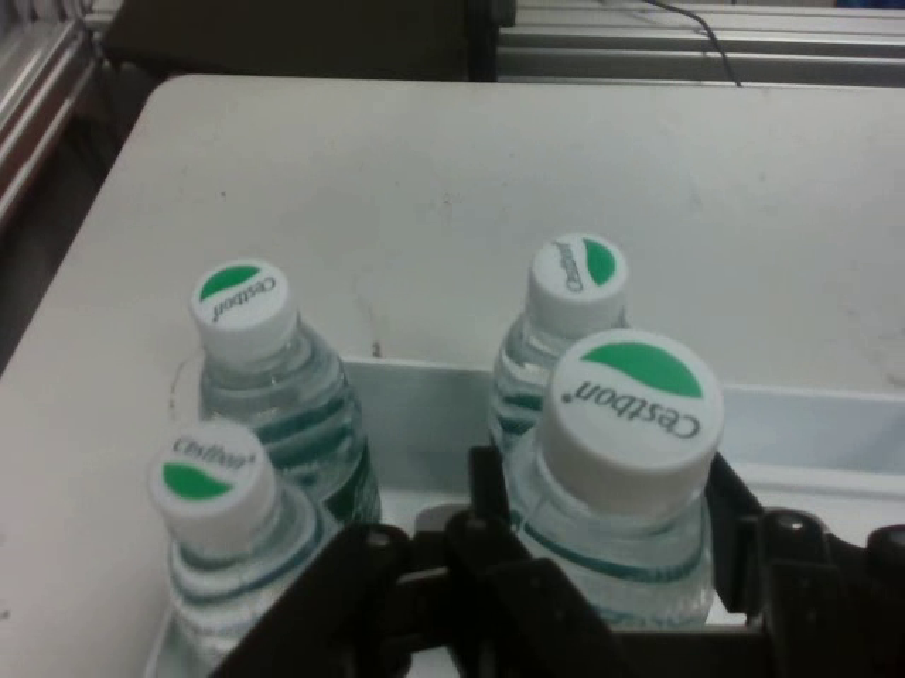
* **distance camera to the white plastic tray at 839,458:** 39 cm
